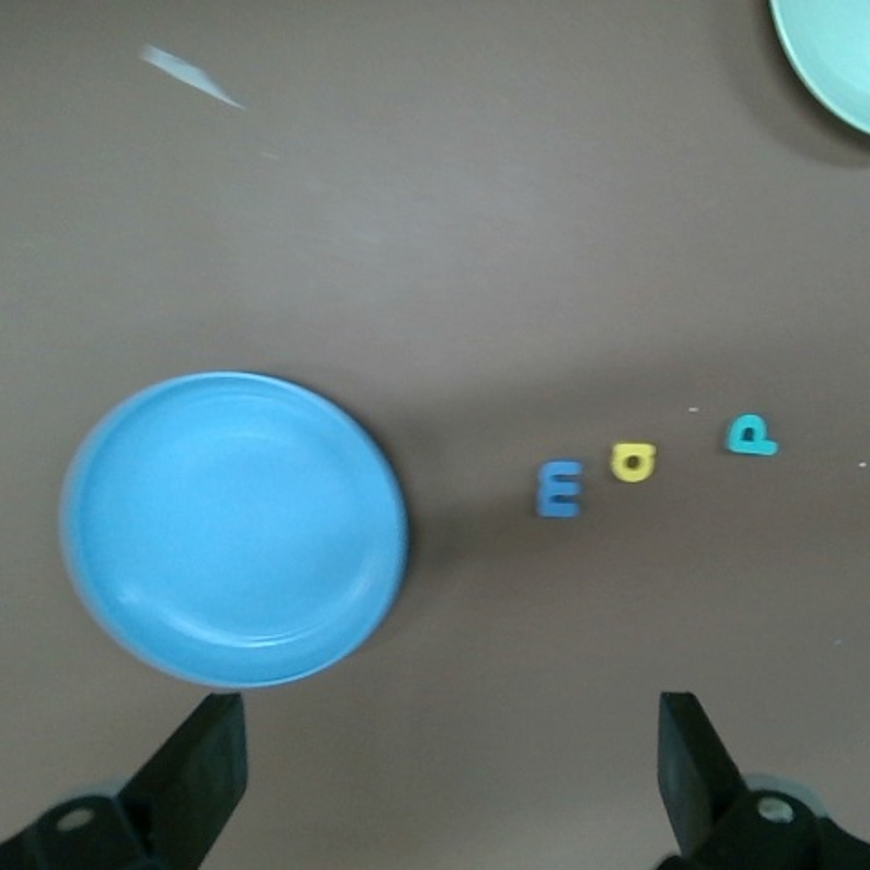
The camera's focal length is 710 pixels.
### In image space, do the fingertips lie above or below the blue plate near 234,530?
Below

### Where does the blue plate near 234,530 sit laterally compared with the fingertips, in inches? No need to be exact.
Left: 6in

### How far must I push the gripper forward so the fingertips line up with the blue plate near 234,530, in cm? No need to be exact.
Roughly 27cm

